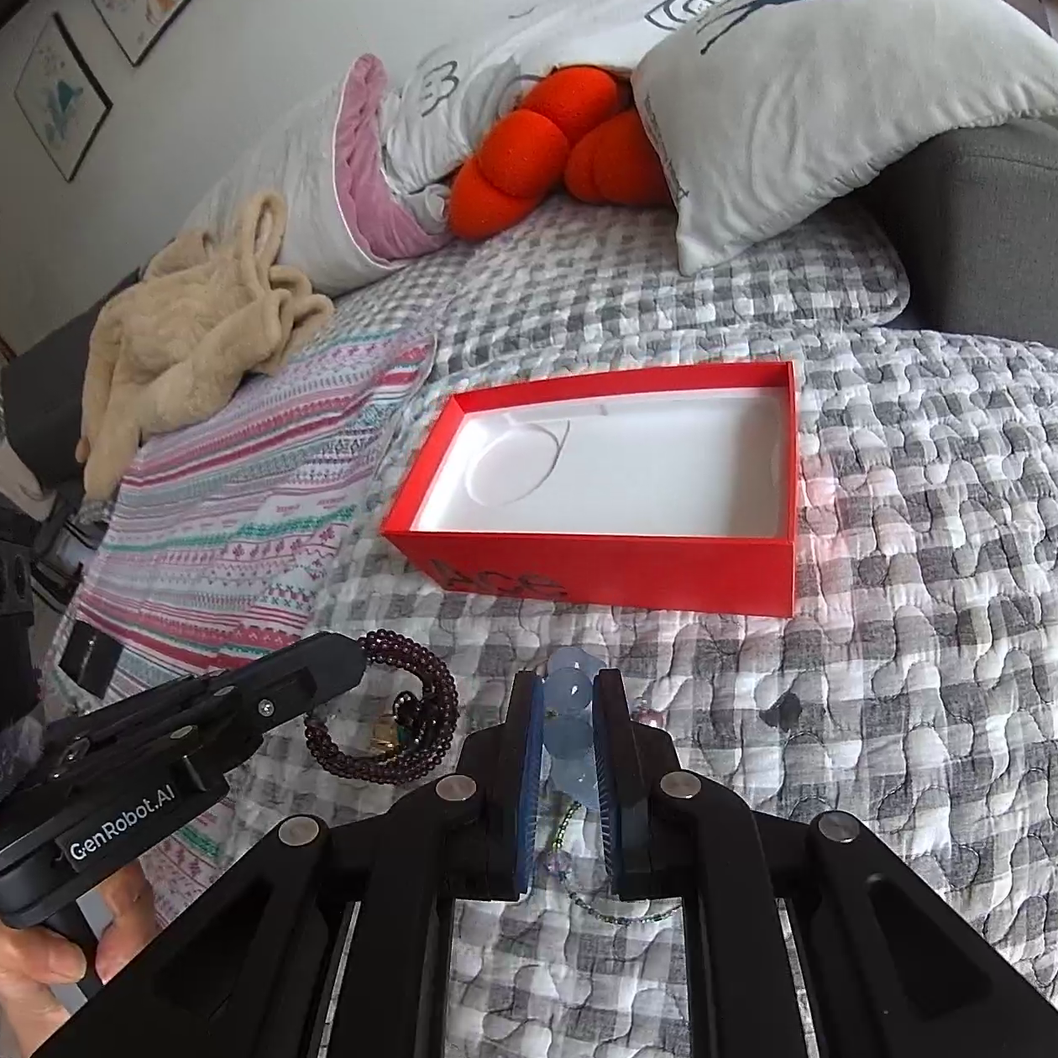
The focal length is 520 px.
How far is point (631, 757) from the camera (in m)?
0.087
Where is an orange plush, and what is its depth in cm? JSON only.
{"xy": [568, 130], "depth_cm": 50.5}
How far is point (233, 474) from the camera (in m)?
0.638
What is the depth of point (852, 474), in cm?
22.2
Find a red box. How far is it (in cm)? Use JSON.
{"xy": [564, 490], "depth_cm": 23.5}
